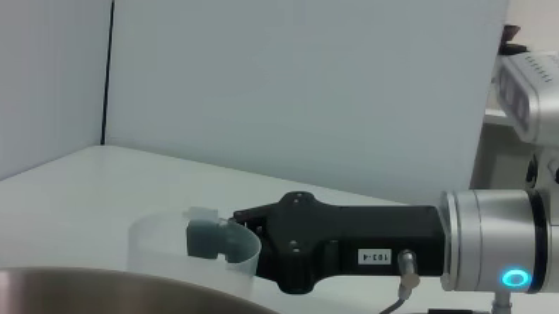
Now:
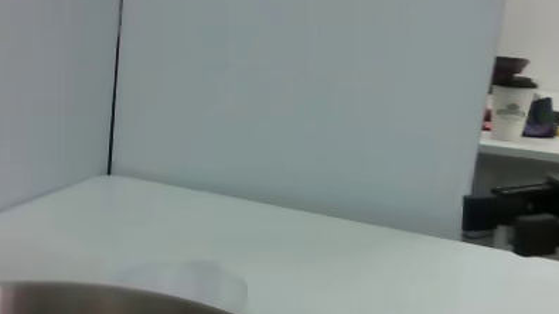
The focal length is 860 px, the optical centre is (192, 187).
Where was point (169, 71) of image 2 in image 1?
[167, 37]
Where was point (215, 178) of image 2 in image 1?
[215, 149]
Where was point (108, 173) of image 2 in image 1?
[102, 142]
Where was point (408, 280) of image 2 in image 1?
hidden
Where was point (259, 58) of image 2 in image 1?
[262, 24]
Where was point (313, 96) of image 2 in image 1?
[317, 65]
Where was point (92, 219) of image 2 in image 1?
[90, 192]
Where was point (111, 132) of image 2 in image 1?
[106, 100]
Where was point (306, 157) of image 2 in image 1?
[309, 128]
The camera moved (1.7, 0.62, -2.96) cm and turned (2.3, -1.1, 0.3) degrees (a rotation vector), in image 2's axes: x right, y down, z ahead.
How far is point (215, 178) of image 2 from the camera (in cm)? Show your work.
In image 1: (215, 149)
Lens distortion: small
Without the rotation = (215, 149) rotated by (-2.3, 1.1, -0.3) degrees = (231, 183)
Parallax in x = 231 − 215 = 16 px
Pixels from centre = 231 − 192 = 39 px
Depth = (focal length × move right − pixels from centre × move ahead) ÷ parallax = (860 × 1.7 − 39 × (-2.96)) ÷ 16 = (1462 − (-115.44)) ÷ 16 = 1577.44 ÷ 16 = 98.6 cm
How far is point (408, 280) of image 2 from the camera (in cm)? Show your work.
In image 1: hidden, so can't triangulate
Depth by eye ≈ 73.7 cm
